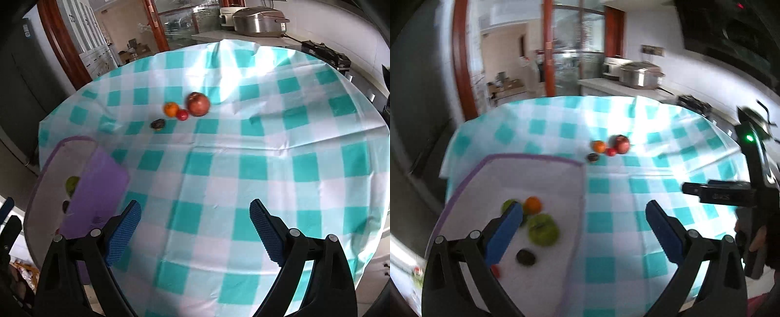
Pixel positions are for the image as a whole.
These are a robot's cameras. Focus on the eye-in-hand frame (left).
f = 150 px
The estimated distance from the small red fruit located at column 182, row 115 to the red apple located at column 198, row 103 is 5.4 centimetres.
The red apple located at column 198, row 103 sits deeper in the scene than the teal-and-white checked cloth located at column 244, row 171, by 8.4 centimetres.
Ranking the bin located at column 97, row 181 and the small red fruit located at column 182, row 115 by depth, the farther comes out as the small red fruit.
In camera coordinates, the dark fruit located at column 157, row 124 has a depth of 38.1 centimetres.
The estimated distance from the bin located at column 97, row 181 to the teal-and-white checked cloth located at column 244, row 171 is 27.5 centimetres.
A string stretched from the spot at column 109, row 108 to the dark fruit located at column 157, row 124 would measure 23.3 centimetres.
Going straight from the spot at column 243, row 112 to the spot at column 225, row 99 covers 7.5 centimetres.
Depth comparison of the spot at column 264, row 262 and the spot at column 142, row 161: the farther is the spot at column 142, row 161.
